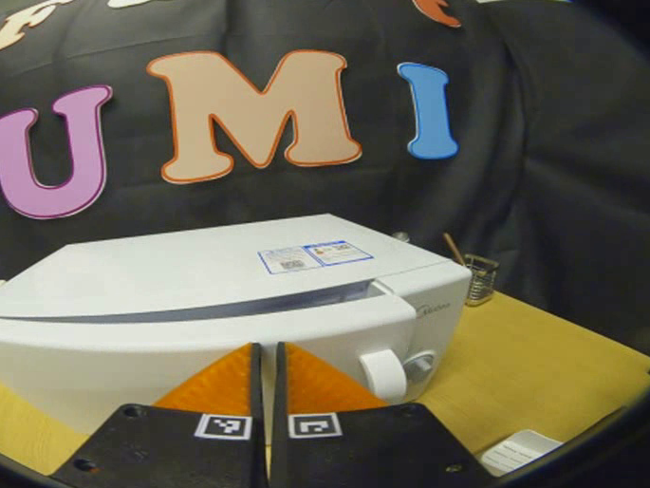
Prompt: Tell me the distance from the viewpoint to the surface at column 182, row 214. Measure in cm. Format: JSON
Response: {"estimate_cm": 47.3}

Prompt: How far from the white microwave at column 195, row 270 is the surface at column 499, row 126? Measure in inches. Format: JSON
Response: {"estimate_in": 33.1}

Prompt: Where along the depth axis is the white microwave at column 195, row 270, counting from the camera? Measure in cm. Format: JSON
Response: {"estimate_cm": 22.4}

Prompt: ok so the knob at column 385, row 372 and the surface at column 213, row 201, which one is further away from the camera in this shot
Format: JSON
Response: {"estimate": "surface at column 213, row 201"}

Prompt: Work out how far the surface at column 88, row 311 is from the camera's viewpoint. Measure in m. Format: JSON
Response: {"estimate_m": 0.145}

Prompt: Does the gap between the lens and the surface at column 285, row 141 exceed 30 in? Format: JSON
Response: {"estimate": false}

